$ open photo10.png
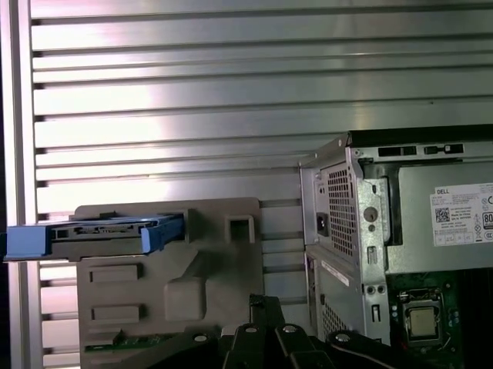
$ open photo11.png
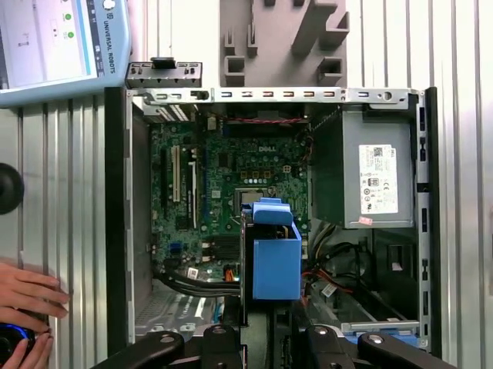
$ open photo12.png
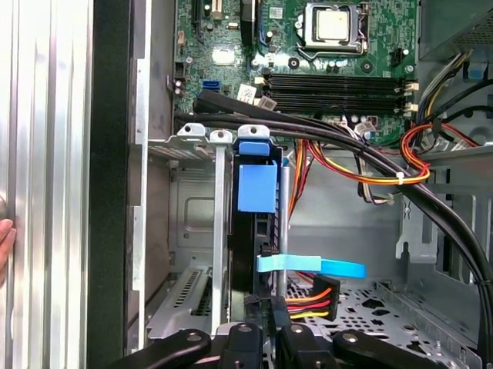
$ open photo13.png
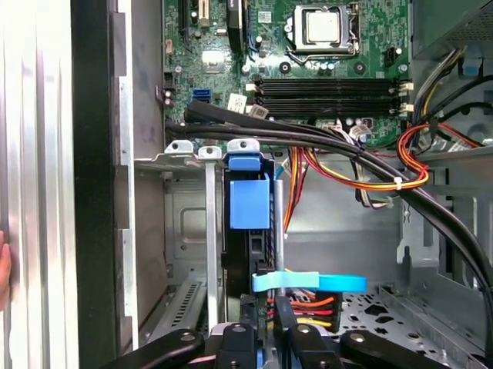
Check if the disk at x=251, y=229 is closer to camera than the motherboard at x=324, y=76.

yes

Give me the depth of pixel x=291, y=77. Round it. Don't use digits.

thirty centimetres

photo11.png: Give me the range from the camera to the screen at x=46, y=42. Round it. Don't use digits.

forty-six centimetres

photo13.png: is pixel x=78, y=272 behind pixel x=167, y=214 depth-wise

no

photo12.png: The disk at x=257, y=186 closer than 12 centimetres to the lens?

no

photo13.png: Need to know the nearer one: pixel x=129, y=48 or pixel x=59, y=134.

pixel x=129, y=48

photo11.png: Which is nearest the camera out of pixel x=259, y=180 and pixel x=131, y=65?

pixel x=131, y=65

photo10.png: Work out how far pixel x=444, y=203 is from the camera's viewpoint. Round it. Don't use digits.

twenty-two centimetres

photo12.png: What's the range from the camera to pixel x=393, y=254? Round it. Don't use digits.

thirty-three centimetres

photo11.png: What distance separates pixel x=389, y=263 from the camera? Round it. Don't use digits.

thirty-four centimetres

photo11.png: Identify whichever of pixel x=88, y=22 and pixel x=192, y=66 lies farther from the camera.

pixel x=88, y=22

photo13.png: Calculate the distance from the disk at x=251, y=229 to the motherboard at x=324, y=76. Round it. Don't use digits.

twenty-one centimetres

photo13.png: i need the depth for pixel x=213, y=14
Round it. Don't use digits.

thirty centimetres

